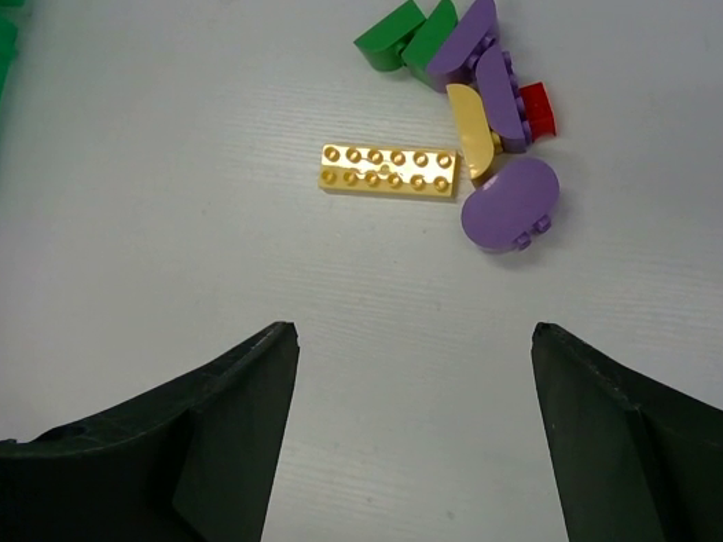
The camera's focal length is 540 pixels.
Q: Trimming the picture from its right side, which would disappear sooner: the long yellow lego at (391, 165) or the small red lego at (536, 109)? Format: JSON
A: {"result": "the small red lego"}
Q: If I put my fingers on the right side of the long yellow lego at (391, 165), from the camera's view, are they between the long yellow lego at (391, 165) and the small red lego at (536, 109)? Format: JSON
A: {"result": "yes"}
